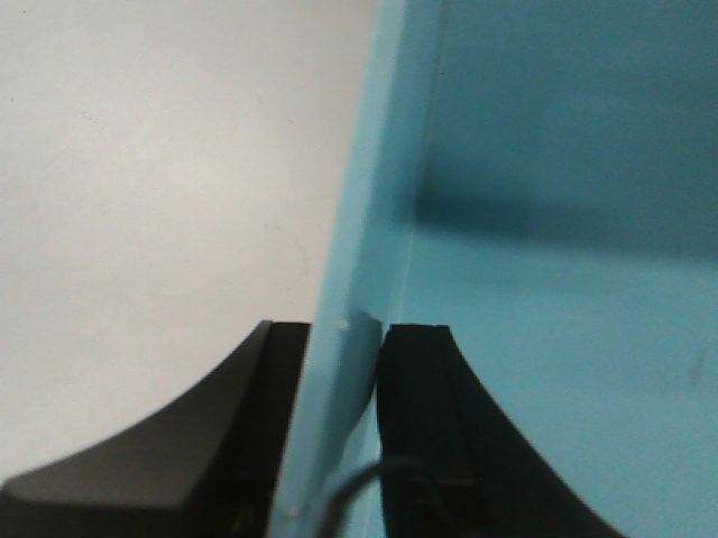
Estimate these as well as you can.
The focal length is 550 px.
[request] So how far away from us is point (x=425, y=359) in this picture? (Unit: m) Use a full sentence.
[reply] In camera coordinates, point (x=425, y=359) has a depth of 0.099 metres.
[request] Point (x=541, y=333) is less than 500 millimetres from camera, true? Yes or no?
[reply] yes
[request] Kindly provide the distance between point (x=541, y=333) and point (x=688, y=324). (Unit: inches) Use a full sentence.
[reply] The straight-line distance between point (x=541, y=333) and point (x=688, y=324) is 2.0 inches.
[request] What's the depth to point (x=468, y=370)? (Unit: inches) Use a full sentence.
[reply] In camera coordinates, point (x=468, y=370) has a depth of 3.8 inches.
